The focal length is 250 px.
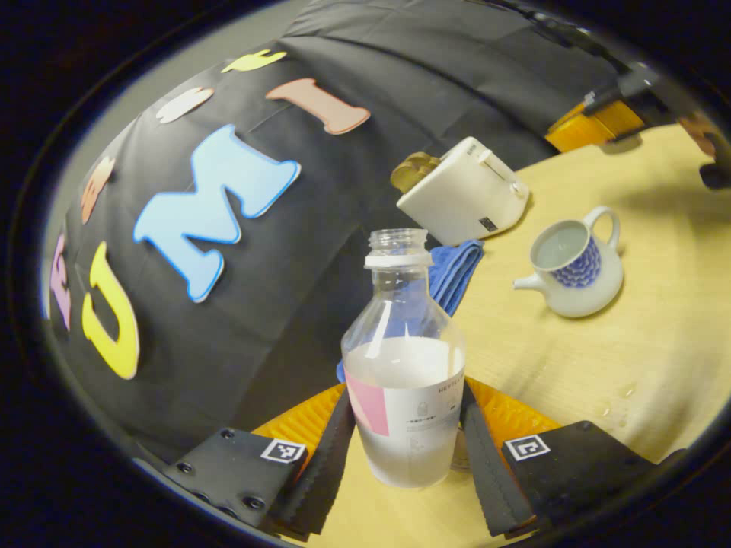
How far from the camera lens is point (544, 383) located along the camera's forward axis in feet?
0.46

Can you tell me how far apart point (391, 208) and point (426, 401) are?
0.45m

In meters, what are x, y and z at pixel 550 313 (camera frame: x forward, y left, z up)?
(0.183, -0.178, -0.043)

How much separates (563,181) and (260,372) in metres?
0.72

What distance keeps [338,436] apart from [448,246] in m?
0.43

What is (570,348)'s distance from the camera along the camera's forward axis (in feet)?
0.46

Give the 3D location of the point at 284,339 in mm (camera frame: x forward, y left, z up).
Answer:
(451, 165, -146)

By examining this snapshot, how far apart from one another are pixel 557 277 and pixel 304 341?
0.44 metres

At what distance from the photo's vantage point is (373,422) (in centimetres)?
10.0

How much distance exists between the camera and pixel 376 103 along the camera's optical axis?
43.8 centimetres

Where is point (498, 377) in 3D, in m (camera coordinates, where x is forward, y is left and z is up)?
(0.185, -0.122, -0.112)

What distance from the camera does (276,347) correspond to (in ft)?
1.47

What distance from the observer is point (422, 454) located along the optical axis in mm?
94

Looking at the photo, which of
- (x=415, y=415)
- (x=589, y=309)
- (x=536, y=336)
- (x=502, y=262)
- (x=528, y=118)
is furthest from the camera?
(x=528, y=118)

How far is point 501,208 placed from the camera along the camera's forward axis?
0.31 meters

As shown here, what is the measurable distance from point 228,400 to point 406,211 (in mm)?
615

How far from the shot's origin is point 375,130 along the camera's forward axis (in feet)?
1.52

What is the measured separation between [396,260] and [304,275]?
37.6 centimetres

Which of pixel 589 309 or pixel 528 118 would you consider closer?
pixel 589 309

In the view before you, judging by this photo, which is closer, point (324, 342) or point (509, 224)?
point (509, 224)

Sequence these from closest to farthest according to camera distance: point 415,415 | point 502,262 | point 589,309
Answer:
1. point 415,415
2. point 589,309
3. point 502,262

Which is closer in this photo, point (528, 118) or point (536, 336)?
point (536, 336)

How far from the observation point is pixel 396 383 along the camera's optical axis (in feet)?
0.31
